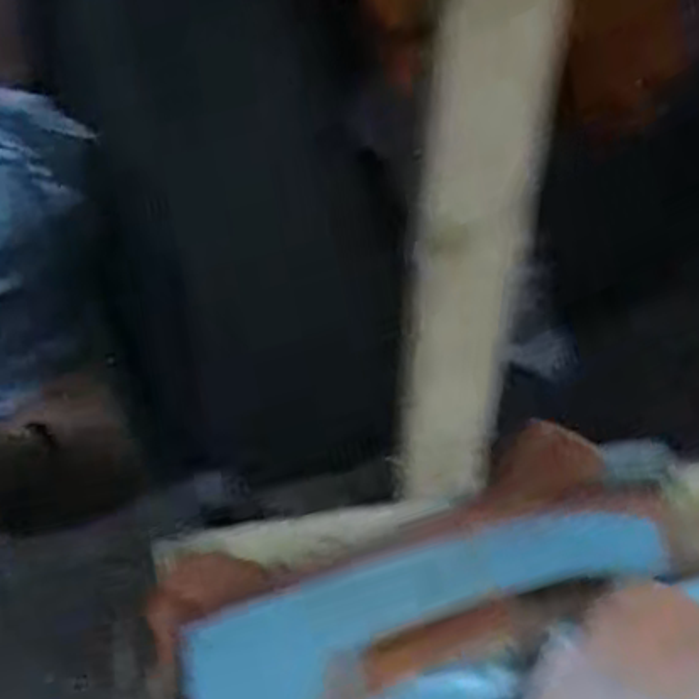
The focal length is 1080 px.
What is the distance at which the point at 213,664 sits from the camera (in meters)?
0.463

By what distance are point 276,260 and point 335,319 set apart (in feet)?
0.391

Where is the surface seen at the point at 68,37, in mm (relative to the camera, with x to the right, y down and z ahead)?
(-294, -325, 1142)

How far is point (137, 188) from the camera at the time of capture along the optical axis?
1.105 meters

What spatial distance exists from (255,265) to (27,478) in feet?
1.355

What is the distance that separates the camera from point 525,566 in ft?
1.635

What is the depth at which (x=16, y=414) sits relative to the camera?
50.76 inches

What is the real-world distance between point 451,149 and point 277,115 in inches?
32.90

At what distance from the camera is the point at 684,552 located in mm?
516

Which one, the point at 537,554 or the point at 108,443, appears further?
the point at 108,443

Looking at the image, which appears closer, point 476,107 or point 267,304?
point 476,107

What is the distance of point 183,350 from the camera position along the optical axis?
1305mm

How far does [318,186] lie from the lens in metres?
1.223

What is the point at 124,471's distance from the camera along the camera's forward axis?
1.400 metres

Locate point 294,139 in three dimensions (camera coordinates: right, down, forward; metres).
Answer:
(-0.060, -0.227, 1.182)

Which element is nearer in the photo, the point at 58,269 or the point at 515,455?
the point at 515,455

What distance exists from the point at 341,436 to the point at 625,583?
0.946 m

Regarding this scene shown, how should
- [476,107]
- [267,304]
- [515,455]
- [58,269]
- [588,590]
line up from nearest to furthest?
[476,107], [588,590], [515,455], [58,269], [267,304]

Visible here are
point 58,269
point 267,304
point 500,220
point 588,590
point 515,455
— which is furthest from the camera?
point 267,304

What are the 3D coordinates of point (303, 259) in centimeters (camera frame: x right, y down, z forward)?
(-5.4, -10.5, 126.5)

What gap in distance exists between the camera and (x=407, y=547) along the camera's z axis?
0.509 m

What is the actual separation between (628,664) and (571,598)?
3.8 cm

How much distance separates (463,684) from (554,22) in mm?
282
